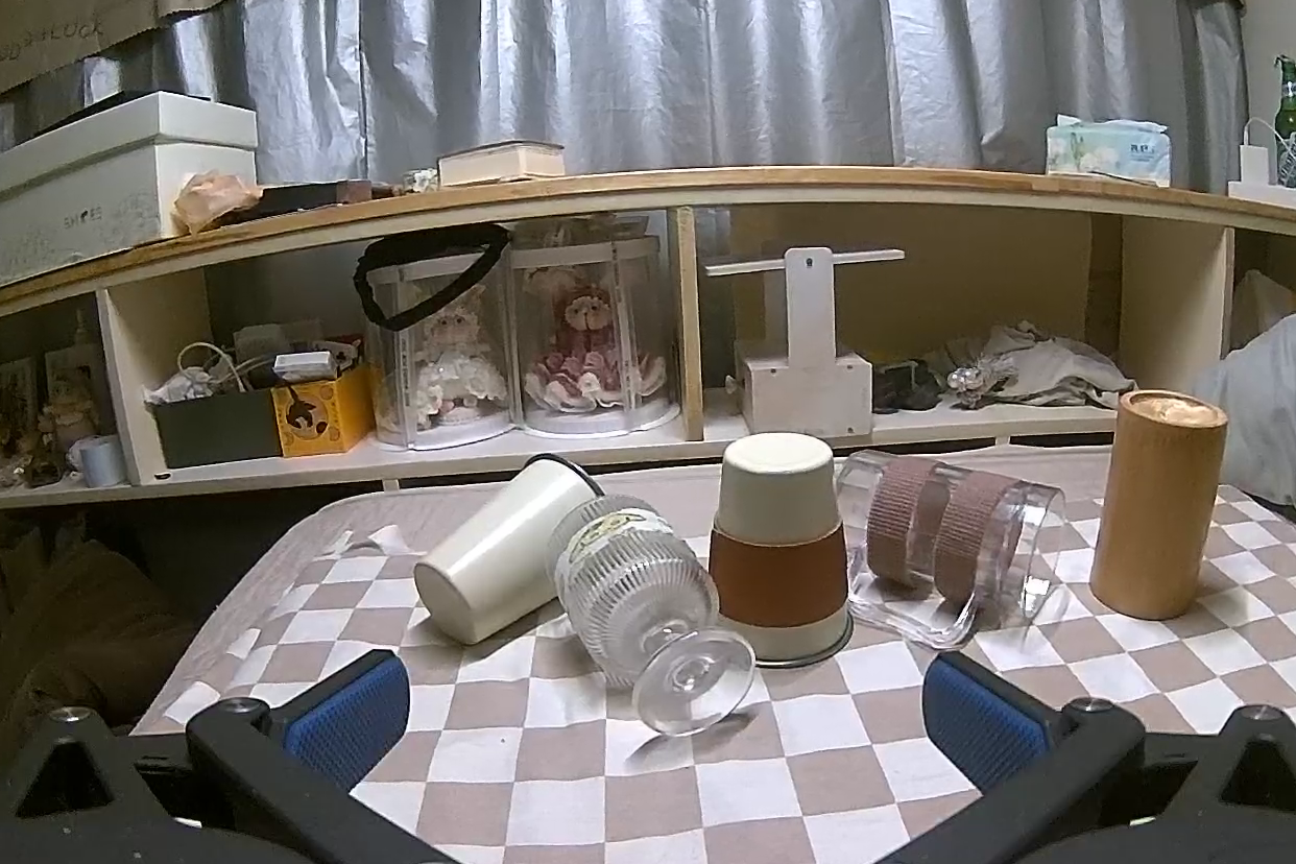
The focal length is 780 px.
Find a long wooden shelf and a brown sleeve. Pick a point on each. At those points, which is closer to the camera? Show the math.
Long wooden shelf: pixel (668, 190), depth ≈ 73.6 cm
Brown sleeve: pixel (777, 549), depth ≈ 37.9 cm
Compare the depths: 37.9 < 73.6
Closer: brown sleeve
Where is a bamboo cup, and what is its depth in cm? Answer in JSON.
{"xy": [1159, 501], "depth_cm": 37.0}
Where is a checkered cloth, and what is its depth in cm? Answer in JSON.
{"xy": [562, 769], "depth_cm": 32.7}
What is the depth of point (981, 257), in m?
1.014
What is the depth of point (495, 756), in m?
0.337
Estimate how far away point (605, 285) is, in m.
0.850
